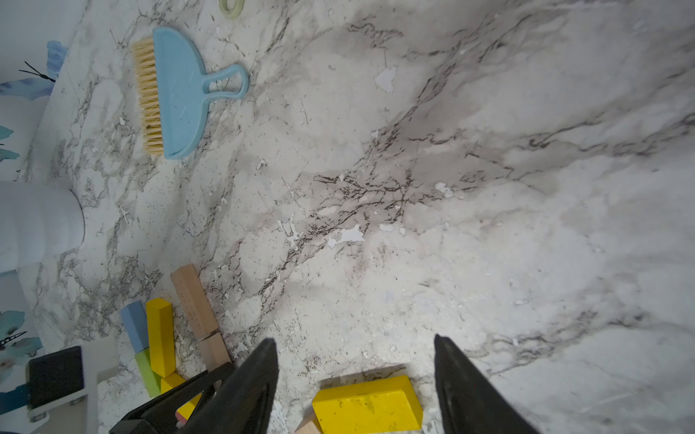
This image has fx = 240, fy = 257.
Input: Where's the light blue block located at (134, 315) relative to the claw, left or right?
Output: left
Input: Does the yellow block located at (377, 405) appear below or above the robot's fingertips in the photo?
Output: below
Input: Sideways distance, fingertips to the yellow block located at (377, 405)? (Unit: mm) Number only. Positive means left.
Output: -21
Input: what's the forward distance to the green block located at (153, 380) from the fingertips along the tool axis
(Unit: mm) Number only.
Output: 133
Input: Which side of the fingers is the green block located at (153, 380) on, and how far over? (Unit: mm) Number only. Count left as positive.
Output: 263
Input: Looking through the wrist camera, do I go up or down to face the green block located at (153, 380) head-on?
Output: down
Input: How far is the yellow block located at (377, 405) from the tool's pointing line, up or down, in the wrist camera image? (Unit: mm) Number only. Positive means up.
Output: -116
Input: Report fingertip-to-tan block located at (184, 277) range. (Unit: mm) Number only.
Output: 250
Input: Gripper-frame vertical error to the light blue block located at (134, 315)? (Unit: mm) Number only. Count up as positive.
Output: -172
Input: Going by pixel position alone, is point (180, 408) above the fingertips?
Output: no
